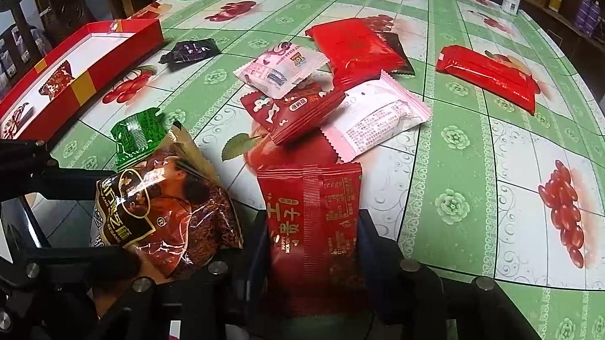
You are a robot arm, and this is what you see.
**Question:** After applying np.flipud to the image, which would appear higher, the red pack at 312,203 or the red snack packet at 508,83? Answer in JSON.
**Answer:** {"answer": "the red pack"}

**Question:** Is the claim 'the brown packet at 168,209 is nearer the camera than the spray bottle at 508,8' false? Answer in JSON.
**Answer:** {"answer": "no"}

**Question:** Moving a pointer leftward across the image, is the red pack reached after the spray bottle at 508,8? Answer in JSON.
**Answer:** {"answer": "yes"}

**Question:** If tape were laid horizontally from the left edge of the picture, which would it reach using less tape, the red pack or the red snack packet at 508,83? Answer in JSON.
**Answer:** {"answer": "the red pack"}

**Question:** Would the spray bottle at 508,8 have a bigger row number than the brown packet at 168,209 in an image array where row 0 is the top? Answer in JSON.
**Answer:** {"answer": "no"}

**Question:** Sliding a ruler held flat across the picture from its bottom edge upward, which of the spray bottle at 508,8 or the red snack packet at 508,83 does the ruler reach first? Answer in JSON.
**Answer:** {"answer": "the red snack packet"}

